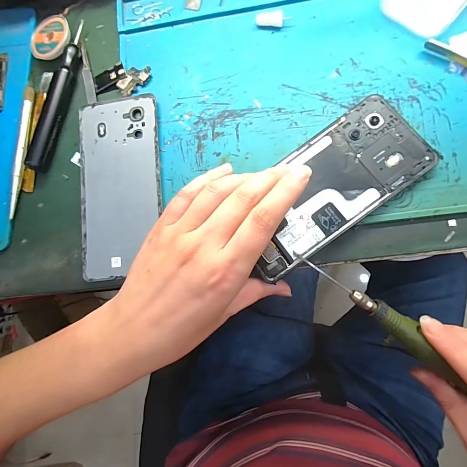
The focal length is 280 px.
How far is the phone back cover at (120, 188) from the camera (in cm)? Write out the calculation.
Opposite edges: (119, 100), (122, 276)
Physical span across the view ≈ 15.4 cm
Span in the image = √((122 − 119)² + (276 − 100)²) = 176 px
Distance from the camera = focal length × physical span ÷ span in the image = 280 × 15.4 ÷ 176 = 24.5 cm
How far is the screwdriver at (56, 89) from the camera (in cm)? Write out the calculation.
Opposite edges: (83, 22), (34, 171)
Physical span across the view ≈ 14.3 cm
Span in the image = √((83 − 34)² + (171 − 22)²) = 157 px
Distance from the camera = focal length × physical span ÷ span in the image = 280 × 14.3 ÷ 157 = 25.5 cm
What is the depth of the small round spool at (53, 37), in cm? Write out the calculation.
Opposite edges: (50, 16), (50, 60)
Physical span across the view ≈ 4.2 cm
Span in the image = 60 − 16 = 44 px
Distance from the camera = focal length × physical span ÷ span in the image = 280 × 4.2 ÷ 44 = 26.7 cm
